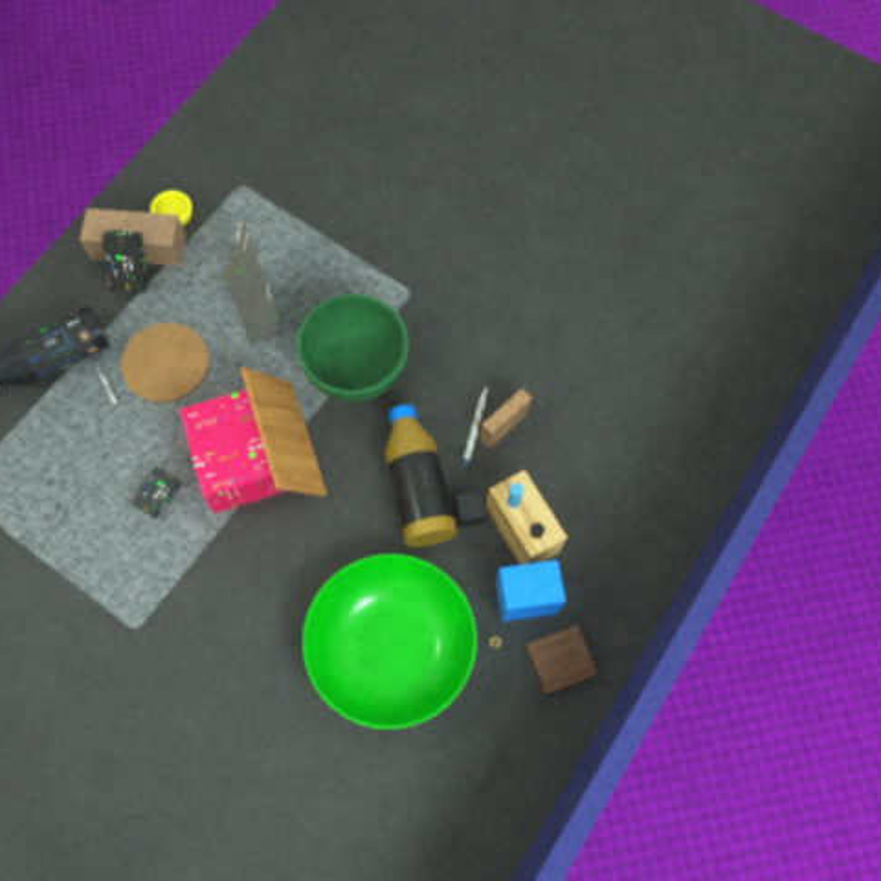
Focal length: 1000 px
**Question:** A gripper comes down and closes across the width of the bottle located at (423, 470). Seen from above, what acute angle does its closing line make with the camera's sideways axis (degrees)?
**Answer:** 16 degrees.

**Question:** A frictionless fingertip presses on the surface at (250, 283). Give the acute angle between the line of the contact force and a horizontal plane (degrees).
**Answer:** 18 degrees.

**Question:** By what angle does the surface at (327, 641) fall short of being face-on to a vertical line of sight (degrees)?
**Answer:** 42 degrees.

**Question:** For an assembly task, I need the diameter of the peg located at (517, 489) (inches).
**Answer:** 0.6 inches.

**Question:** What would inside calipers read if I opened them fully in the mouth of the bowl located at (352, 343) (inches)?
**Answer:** 4.6 inches.

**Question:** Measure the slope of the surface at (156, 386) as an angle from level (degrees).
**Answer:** 0 degrees.

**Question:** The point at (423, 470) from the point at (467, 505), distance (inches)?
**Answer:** 2.5 inches.

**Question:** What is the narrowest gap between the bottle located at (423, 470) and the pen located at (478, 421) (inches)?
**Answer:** 1.2 inches.

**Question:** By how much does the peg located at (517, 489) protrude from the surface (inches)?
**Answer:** 1.7 inches.

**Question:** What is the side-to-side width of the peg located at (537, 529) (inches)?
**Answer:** 0.6 inches.

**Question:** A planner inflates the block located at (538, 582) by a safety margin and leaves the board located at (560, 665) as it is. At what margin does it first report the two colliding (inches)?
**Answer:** 0.8 inches.

